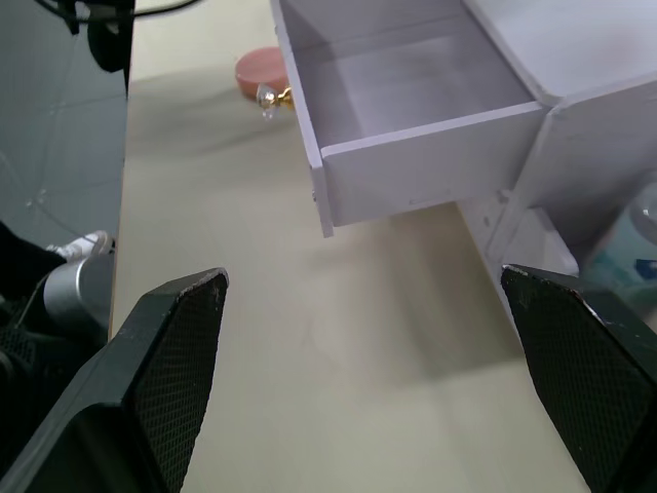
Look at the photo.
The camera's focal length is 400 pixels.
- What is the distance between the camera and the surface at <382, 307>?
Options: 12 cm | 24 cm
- 24 cm
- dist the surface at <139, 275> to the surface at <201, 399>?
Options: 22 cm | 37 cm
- 22 cm
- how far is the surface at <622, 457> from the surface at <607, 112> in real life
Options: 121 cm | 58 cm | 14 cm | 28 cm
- 14 cm
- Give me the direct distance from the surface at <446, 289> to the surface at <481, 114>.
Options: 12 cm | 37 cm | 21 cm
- 12 cm
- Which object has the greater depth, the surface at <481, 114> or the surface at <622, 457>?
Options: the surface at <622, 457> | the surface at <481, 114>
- the surface at <481, 114>
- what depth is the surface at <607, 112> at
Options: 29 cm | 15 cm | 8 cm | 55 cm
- 15 cm
